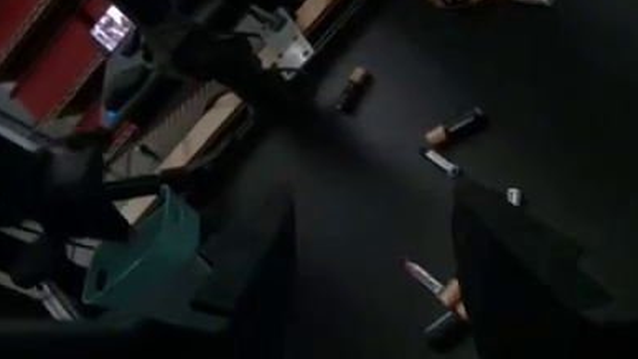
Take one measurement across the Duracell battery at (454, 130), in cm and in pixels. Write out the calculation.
Real size ≈ 5.1 cm
Edge pixels: (428, 144), (486, 115)
Size in the image = √((486 - 428)² + (144 - 115)²) = 65 px
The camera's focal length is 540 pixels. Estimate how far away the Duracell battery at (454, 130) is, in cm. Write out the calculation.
Depth = focal length · real size / size in the image = 540 · 5.1 / 65 = 42.4 cm
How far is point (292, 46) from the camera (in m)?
0.71
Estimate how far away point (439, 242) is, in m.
0.39
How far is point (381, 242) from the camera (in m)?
0.43
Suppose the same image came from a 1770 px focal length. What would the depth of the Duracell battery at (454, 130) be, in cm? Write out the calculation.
Depth = focal length · real size / size in the image = 1770 · 5.1 / 65 = 138.9 cm
